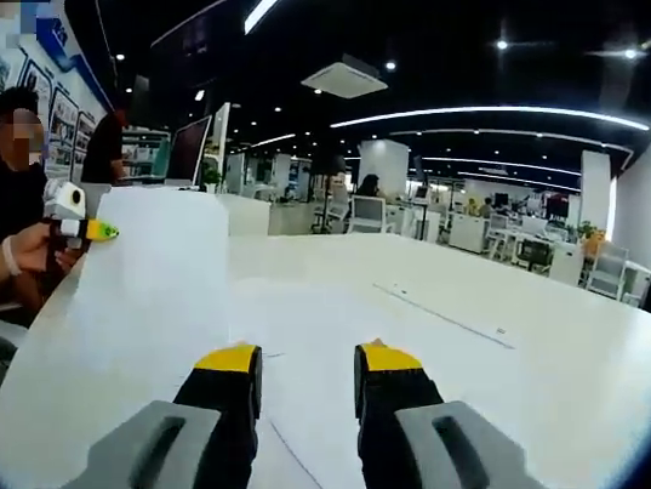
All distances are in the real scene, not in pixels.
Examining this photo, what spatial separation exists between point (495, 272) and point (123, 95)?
223.72 inches

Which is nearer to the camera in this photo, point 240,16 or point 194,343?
point 194,343

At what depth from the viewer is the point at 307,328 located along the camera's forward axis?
1.023ft

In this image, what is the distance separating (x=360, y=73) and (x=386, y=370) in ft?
11.36

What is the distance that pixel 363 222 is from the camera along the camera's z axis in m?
3.12

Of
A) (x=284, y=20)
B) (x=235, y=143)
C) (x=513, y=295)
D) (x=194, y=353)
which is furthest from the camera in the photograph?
(x=235, y=143)

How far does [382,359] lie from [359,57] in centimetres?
361.7

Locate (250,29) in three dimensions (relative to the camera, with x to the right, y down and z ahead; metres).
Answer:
(-0.709, -2.140, 1.787)

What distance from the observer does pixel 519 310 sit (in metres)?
0.40

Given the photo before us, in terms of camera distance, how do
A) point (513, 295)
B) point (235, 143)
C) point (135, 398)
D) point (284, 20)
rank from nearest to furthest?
point (135, 398) → point (513, 295) → point (284, 20) → point (235, 143)

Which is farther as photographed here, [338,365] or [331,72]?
[331,72]

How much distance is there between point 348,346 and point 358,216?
2.93m

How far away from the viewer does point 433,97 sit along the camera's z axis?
344.6cm

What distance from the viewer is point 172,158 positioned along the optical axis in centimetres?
88.7

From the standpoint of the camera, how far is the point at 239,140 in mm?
4477

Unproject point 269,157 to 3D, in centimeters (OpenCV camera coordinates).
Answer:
(-107.2, -169.6, 466.6)

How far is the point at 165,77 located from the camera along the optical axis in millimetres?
731

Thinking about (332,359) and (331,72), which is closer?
(332,359)

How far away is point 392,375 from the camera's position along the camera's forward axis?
0.268 ft

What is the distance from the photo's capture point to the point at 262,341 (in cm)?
26.7

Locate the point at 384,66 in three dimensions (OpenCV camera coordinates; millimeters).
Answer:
(848, -2368, 2747)

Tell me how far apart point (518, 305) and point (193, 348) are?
22.86 inches

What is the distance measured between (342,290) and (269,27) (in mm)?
3074
